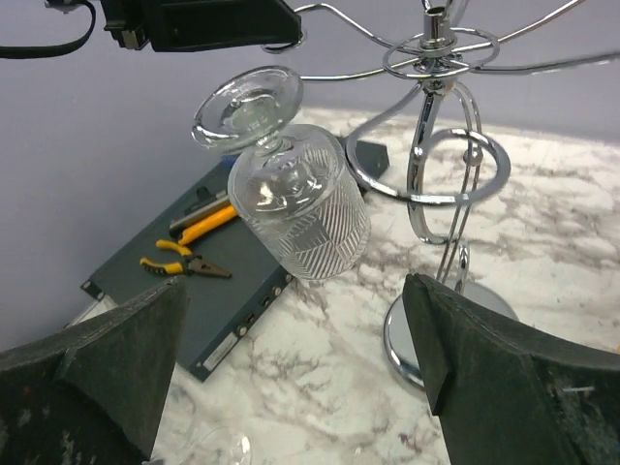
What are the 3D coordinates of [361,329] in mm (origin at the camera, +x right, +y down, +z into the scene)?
(59, 114, 459)

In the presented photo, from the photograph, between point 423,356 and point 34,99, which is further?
point 34,99

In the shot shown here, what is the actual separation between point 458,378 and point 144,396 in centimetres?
9.0

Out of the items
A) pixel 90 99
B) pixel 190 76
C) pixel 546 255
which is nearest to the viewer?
pixel 546 255

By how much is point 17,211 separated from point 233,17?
0.524 m

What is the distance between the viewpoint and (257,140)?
0.615 ft

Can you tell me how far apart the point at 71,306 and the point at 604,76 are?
890mm

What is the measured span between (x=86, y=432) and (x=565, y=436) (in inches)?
3.73

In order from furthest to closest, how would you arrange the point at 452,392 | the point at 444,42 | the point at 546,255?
the point at 546,255, the point at 444,42, the point at 452,392

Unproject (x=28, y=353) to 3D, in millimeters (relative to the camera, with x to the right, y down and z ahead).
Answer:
(-59, 24, 78)

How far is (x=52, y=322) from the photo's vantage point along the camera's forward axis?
2.081ft

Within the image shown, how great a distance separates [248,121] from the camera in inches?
7.33

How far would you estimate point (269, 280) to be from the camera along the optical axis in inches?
19.71

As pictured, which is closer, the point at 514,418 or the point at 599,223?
the point at 514,418

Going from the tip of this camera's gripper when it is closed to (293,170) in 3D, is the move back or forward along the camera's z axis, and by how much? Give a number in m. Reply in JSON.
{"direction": "forward", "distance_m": 0.052}

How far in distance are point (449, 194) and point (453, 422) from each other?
500 millimetres

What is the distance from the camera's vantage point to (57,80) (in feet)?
1.792

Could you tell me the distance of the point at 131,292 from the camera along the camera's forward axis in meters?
0.555

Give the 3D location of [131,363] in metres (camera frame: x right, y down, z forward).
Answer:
(-0.050, 0.035, 0.104)

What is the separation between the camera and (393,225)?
0.555m

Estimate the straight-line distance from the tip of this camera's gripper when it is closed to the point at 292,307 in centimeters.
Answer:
37.0

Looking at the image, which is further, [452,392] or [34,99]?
[34,99]

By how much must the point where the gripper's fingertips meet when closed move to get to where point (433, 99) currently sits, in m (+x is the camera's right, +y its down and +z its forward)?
(0.071, -0.093, 0.055)

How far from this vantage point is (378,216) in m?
0.577

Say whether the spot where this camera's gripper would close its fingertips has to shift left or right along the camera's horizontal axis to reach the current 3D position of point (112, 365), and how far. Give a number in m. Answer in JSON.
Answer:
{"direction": "left", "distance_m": 0.044}

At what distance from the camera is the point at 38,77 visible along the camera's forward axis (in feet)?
1.734

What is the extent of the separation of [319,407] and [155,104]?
1.859ft
